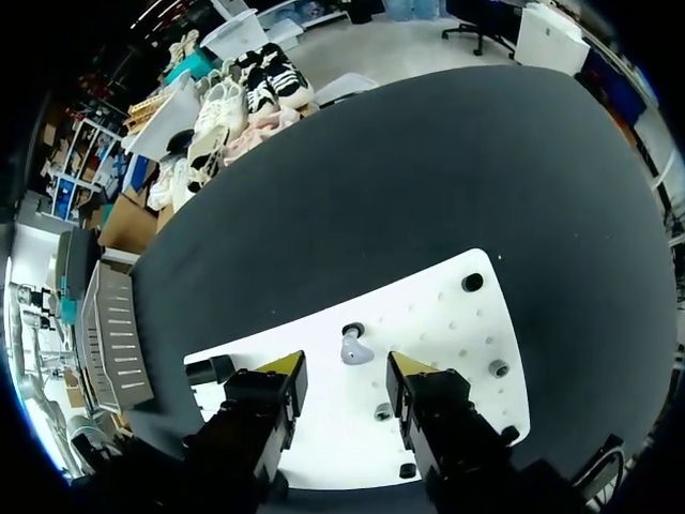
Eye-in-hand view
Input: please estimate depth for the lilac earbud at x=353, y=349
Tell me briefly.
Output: From the lens, the lilac earbud at x=353, y=349 is about 11.2 cm away.
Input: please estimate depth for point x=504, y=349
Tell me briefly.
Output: From the lens, point x=504, y=349 is about 11.5 cm away.
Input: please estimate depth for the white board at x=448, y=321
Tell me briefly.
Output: From the lens, the white board at x=448, y=321 is about 12.9 cm away.
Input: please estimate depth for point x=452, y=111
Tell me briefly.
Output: From the lens, point x=452, y=111 is about 15.5 cm away.
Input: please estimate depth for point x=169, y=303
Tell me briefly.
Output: From the lens, point x=169, y=303 is about 21.5 cm away.
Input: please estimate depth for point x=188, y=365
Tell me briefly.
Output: From the lens, point x=188, y=365 is about 15.0 cm away.
